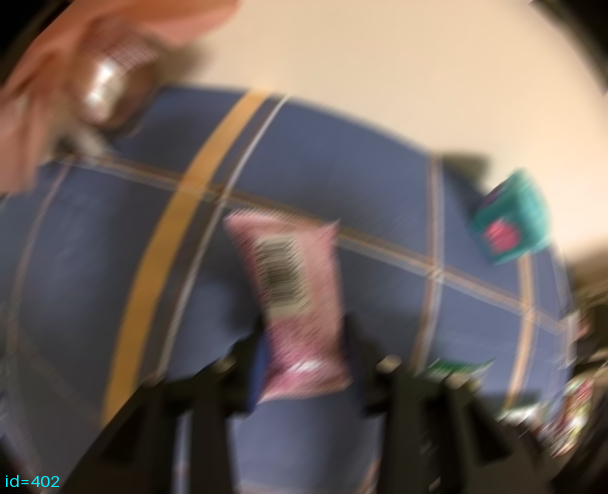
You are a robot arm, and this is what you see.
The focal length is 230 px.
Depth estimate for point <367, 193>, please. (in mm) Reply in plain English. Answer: From where the picture was taken, point <367, 193> is about 204 mm away.
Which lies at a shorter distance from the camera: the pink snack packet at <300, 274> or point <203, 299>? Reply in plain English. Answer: In the comparison between the pink snack packet at <300, 274> and point <203, 299>, the closer to the camera is the pink snack packet at <300, 274>.
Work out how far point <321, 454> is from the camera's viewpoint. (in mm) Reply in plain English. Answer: Point <321, 454> appears at a camera distance of 137 mm.
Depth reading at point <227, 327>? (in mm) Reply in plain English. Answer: As far as I can tell, point <227, 327> is 154 mm from the camera.
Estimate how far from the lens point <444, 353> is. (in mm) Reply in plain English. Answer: In this image, the depth of point <444, 353> is roughly 175 mm.
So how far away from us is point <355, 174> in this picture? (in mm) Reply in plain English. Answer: As far as I can tell, point <355, 174> is 208 mm from the camera.
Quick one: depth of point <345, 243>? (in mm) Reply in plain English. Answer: From where the picture was taken, point <345, 243> is about 185 mm away.
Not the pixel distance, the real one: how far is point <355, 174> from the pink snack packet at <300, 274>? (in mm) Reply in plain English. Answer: Measured point to point, point <355, 174> and the pink snack packet at <300, 274> are 142 mm apart.
